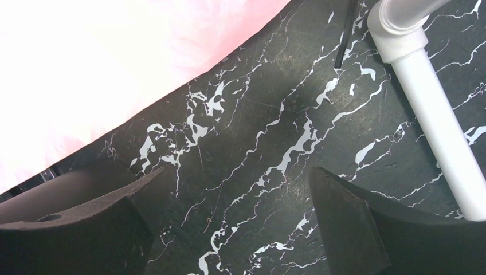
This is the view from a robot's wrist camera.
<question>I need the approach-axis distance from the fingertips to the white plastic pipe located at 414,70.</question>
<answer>9 cm</answer>
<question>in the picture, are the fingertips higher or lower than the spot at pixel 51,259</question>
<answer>higher</answer>
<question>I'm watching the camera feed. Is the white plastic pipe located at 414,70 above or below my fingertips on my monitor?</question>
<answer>above</answer>
